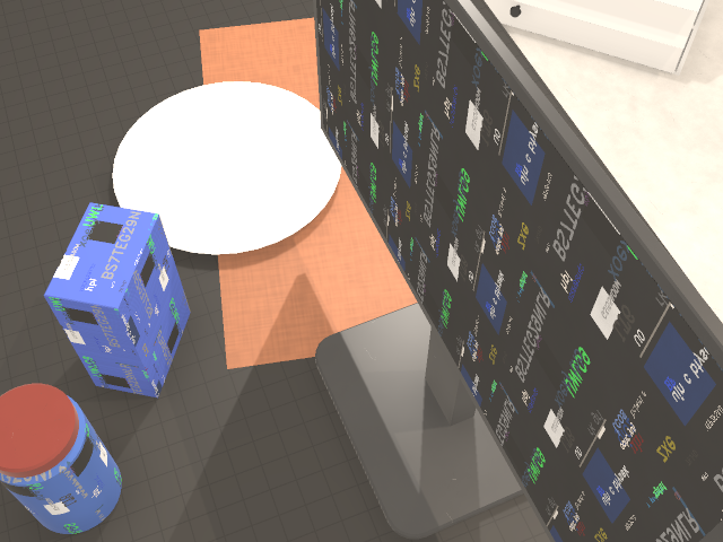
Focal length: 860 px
hey which is further back, the box at 121,298 or the plate at 227,166
the plate
From where this photo was taken, how far away is the jar at 55,460?
25.6 inches
I want to know how far the monitor at 508,299 is from the camera.
21.0 inches
Could you estimate how far point 145,356 is from the camera?
30.7 inches
Guess how far point 540,422 is from the lens.
21.8 inches
